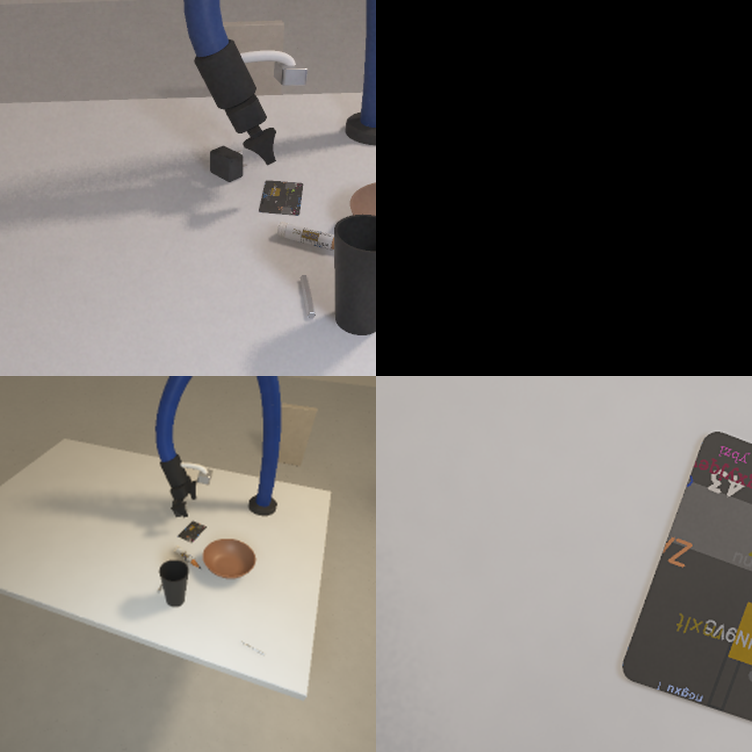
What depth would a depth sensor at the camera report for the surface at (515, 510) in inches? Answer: 5.6 inches
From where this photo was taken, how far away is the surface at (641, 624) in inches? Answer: 5.6 inches
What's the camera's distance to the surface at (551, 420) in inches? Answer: 5.5 inches
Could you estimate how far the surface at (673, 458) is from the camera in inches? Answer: 5.5 inches
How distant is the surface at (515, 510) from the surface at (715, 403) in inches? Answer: 1.8 inches
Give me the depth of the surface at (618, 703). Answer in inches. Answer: 5.7 inches
